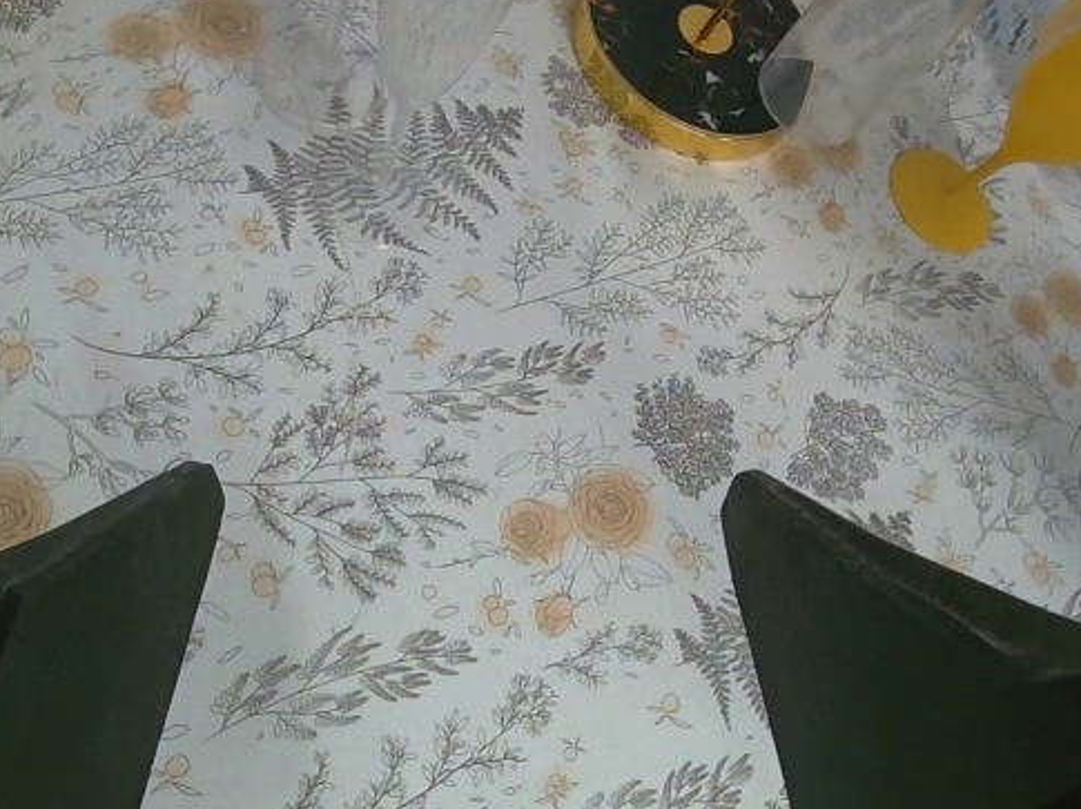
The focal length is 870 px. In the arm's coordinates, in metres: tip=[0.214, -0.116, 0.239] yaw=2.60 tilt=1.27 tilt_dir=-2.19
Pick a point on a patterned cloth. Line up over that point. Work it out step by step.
Patterned cloth: pixel (54, 279)
Spot straight below the gripper: (319, 623)
Gap right in the picture ≈ -0.125 m
Gap up in the picture ≈ 0.140 m
Picture right, in the arm's axes = (cos(yaw), sin(yaw)) = (cos(2.60), sin(2.60)) = (-0.857, 0.516)
Picture up, in the arm's axes = (-sin(yaw), cos(yaw)) = (-0.516, -0.857)
Move = gap right × picture right + gap up × picture up = -0.125 × (-0.857, 0.516) + 0.140 × (-0.516, -0.857) = (0.035, -0.184) m
New position = tip + move = (0.214, -0.116) + (0.035, -0.184) = (0.249, -0.300) m
Length of the move = √(0.035² + (-0.184)²) = 0.187 m
Already lined up (within 0.02 m)? 0.187 ≥ 0.02, so no
